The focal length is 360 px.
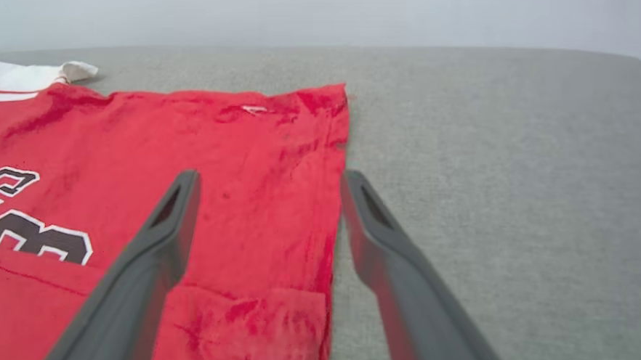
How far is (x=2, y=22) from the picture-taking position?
0.560m

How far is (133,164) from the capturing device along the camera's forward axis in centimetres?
24.2

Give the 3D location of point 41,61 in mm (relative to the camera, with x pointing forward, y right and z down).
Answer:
(382, -344, -147)

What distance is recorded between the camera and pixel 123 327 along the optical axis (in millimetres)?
59

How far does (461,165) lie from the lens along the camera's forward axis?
0.822 feet

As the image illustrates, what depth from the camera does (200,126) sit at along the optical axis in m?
0.270

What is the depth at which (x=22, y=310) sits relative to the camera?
17.2 cm

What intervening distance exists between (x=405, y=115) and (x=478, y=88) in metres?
0.078

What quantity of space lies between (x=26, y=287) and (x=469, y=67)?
0.381 meters

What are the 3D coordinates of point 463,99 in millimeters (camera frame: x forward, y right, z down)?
(303, 114, -66)

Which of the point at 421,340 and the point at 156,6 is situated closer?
the point at 421,340

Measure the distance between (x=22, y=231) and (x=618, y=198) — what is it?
14.67 inches

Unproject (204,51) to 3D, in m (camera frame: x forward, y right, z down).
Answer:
(0.378, -0.129, -0.145)

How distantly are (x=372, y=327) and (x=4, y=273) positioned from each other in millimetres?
209

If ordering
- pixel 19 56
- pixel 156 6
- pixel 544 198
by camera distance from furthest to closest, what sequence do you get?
pixel 156 6 → pixel 19 56 → pixel 544 198

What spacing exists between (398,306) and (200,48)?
39.4 cm

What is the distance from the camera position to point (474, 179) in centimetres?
24.3

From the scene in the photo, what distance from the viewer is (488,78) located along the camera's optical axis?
32.9cm

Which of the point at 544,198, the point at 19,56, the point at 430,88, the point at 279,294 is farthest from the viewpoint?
the point at 19,56

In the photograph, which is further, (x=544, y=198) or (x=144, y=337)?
(x=544, y=198)

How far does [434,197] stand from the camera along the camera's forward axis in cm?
23.2

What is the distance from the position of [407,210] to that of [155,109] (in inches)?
8.46

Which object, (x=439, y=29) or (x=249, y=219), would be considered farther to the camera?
(x=439, y=29)
